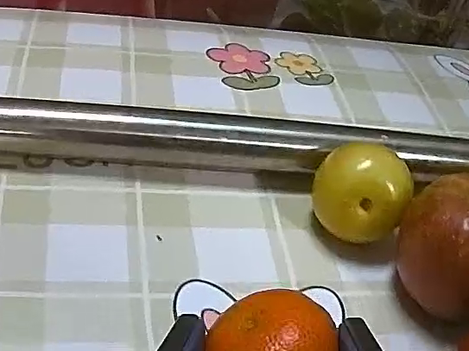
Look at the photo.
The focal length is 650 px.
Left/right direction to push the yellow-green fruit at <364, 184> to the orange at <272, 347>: left.
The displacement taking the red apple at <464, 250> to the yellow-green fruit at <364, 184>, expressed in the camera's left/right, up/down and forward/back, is 1.5 in left, 1.1 in up and 1.2 in forward.
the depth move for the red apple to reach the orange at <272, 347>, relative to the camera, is closer
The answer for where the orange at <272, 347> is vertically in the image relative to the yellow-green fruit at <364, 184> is down.
